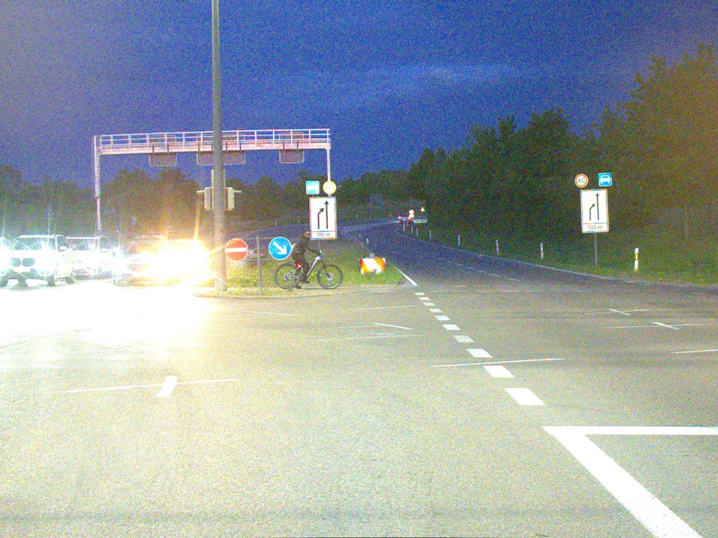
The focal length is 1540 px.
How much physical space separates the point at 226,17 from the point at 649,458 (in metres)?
33.1

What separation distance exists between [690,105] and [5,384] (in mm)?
58434

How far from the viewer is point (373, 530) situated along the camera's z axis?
26.5 feet

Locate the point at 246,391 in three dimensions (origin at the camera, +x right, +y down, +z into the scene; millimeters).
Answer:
(-1140, 1227, 15529)

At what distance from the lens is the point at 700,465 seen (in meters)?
10.5

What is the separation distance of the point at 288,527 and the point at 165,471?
7.18 ft

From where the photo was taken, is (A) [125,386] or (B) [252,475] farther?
(A) [125,386]

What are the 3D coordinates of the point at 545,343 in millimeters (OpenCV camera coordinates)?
(2772, 1095, 22845)

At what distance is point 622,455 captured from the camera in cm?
1094

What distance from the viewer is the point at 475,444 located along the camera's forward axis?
11.6 metres

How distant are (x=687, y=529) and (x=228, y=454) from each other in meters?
3.87

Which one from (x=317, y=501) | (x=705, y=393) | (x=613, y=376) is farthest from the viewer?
(x=613, y=376)

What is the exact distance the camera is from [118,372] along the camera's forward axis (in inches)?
697

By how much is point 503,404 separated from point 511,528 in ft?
20.5

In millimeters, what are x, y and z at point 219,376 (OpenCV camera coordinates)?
(-1561, 1204, 17271)

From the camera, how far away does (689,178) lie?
228ft

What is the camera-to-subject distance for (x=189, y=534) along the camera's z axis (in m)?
8.03

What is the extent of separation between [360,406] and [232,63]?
29.3 metres

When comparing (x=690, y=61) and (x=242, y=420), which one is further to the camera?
(x=690, y=61)

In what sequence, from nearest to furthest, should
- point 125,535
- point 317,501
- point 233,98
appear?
point 125,535
point 317,501
point 233,98

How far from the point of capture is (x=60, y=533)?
803cm

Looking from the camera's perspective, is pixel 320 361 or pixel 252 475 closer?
pixel 252 475

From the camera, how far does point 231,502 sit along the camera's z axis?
9.02 meters
